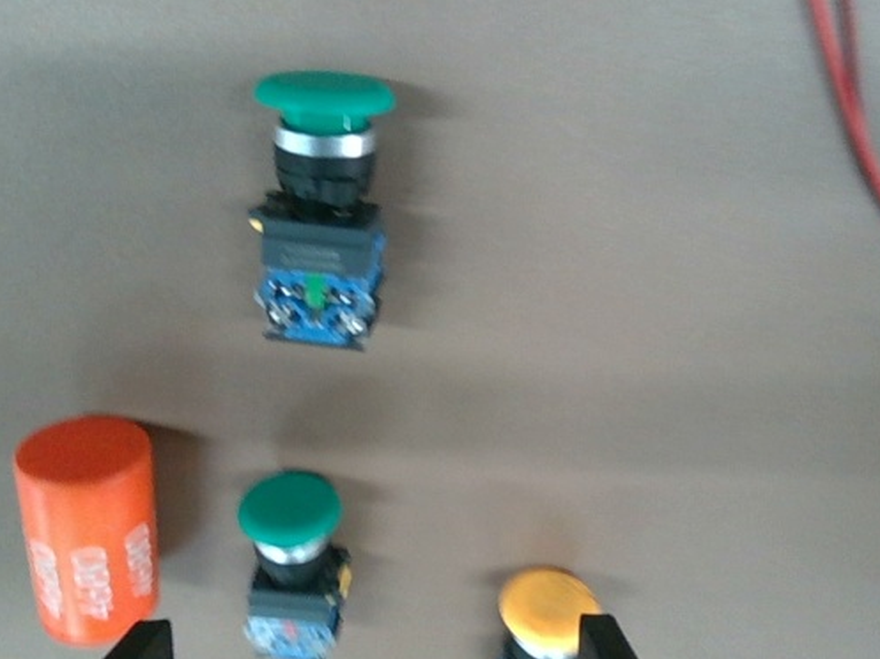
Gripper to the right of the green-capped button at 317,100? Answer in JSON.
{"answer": true}

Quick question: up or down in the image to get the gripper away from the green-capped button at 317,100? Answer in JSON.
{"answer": "down"}

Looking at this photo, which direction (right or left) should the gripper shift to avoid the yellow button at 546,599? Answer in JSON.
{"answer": "left"}

